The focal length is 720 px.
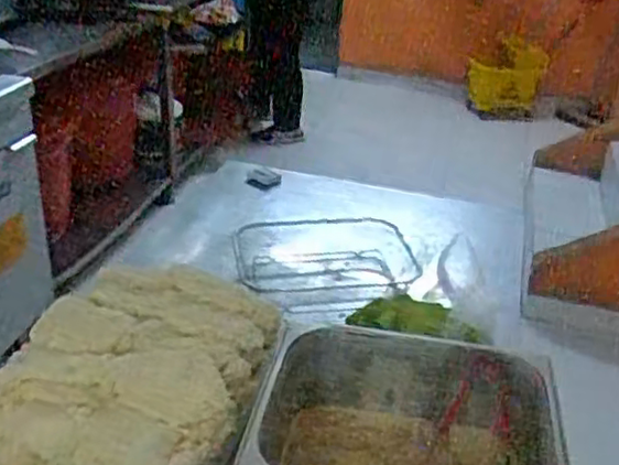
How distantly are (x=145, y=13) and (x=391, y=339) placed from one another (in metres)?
2.24

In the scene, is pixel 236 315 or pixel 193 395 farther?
pixel 236 315

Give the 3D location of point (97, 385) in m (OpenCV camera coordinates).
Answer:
(-0.229, 0.165, 0.812)

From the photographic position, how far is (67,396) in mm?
803

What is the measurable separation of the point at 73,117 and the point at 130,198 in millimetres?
367

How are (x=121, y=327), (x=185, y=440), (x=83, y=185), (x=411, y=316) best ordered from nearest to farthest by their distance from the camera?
(x=185, y=440) < (x=121, y=327) < (x=411, y=316) < (x=83, y=185)

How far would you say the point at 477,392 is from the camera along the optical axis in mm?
907

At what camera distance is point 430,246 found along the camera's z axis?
1407 millimetres

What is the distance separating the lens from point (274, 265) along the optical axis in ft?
4.20

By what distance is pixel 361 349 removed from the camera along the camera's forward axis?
0.91 metres

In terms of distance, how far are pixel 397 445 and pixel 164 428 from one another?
0.983 ft

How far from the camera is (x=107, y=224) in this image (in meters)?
2.79

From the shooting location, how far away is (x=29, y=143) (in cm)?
206.5

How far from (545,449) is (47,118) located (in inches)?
88.61

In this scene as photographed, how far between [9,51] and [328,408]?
2167 mm

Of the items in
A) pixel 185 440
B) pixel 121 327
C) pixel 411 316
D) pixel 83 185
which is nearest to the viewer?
pixel 185 440

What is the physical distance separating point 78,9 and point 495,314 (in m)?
2.11

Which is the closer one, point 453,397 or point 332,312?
point 453,397

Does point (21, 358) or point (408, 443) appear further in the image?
point (408, 443)

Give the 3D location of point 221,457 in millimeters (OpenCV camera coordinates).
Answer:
(-91, 237, 782)

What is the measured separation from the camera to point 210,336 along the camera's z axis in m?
0.90

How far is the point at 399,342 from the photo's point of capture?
908 mm

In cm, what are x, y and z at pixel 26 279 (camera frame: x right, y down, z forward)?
(-88.9, 14.6, 236.1)
